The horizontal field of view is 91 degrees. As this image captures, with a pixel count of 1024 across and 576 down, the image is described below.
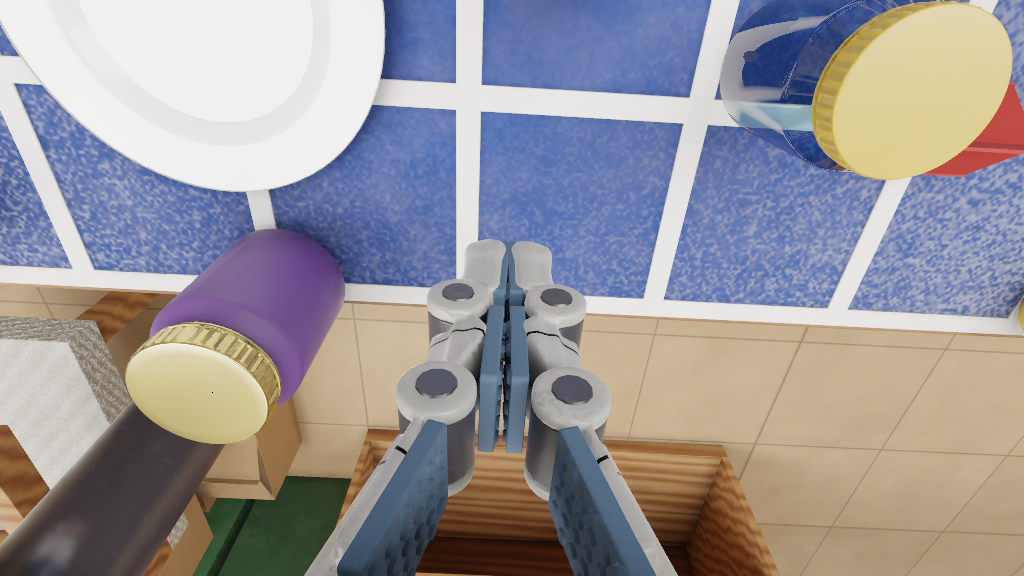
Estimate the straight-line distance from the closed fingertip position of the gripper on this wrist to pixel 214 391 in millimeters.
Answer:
218

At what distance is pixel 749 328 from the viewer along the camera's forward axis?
1334 mm

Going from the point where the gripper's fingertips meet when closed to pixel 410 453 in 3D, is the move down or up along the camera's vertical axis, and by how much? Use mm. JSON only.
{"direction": "down", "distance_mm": 22}

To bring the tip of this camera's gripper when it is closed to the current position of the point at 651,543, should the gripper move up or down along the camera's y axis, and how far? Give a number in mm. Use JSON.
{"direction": "down", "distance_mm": 31}

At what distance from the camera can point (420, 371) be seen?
9.6cm

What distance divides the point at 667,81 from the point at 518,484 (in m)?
1.491

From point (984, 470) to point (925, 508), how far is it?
223 millimetres

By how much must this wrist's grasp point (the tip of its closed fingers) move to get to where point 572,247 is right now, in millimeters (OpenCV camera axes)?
(47, -34, 235)

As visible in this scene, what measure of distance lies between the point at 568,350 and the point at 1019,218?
433 mm

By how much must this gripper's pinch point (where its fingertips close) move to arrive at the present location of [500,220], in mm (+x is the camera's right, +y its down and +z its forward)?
(-7, -53, 224)

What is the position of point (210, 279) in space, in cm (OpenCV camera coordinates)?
(-18.0, -0.5, 30.0)

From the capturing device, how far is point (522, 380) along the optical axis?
9.8cm

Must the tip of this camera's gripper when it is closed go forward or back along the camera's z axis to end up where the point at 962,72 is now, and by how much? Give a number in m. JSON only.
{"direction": "forward", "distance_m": 0.059}

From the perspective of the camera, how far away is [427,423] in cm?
8.6

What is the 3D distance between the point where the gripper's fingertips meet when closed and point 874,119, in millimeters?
181

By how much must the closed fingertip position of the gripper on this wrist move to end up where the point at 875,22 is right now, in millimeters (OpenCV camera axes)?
(146, -110, 60)

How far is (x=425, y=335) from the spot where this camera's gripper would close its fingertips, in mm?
1244

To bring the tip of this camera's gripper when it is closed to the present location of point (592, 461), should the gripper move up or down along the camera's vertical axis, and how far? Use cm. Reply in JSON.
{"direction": "down", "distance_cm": 2.4}

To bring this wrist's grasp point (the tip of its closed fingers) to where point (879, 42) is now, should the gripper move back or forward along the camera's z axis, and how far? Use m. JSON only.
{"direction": "forward", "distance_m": 0.054}

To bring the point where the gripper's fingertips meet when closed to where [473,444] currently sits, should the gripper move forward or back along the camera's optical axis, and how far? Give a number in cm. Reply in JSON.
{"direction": "back", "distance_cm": 4.0}
